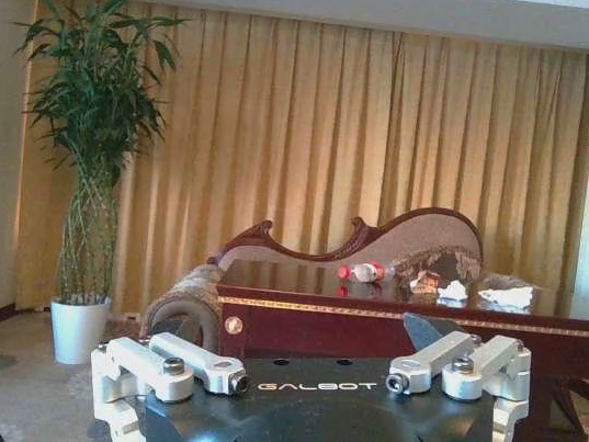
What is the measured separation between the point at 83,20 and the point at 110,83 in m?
0.478

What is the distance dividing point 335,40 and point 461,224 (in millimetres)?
1603

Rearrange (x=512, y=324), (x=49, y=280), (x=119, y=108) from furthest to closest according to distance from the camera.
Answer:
(x=49, y=280), (x=119, y=108), (x=512, y=324)

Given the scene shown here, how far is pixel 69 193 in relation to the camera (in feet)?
9.990

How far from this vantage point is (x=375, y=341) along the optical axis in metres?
1.090

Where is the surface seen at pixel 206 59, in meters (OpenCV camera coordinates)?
(-0.639, -1.174, 3.115)

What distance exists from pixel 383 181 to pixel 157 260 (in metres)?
1.770

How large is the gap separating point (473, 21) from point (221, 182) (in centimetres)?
199.4

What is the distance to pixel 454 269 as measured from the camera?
243.4cm

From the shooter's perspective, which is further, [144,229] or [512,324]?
[144,229]

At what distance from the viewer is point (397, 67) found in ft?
10.603

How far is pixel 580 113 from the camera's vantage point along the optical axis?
3310 millimetres

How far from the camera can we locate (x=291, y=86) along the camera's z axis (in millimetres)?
3163

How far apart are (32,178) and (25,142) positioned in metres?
0.262

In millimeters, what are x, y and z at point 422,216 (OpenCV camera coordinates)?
(795, -29, 2703)

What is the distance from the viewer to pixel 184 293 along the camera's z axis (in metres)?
1.781

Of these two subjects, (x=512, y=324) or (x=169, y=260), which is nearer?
(x=512, y=324)

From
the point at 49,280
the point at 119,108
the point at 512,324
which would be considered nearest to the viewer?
the point at 512,324

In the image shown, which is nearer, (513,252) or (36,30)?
(36,30)

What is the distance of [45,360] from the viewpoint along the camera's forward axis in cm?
240.2

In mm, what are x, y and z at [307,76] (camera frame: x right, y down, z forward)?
(95, -1063, 3166)

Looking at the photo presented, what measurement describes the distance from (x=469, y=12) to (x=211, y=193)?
206.0cm

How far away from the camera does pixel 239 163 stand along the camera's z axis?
3.166 m
